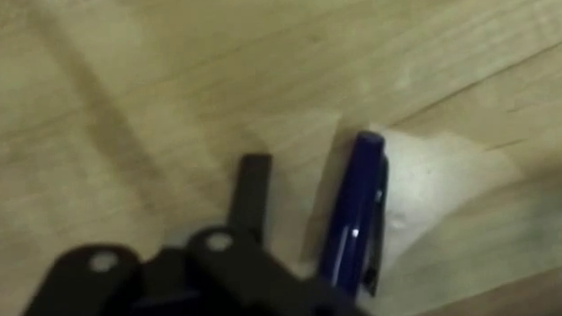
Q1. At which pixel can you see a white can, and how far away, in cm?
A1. I'd need a view that shows the white can, and this one doesn't.

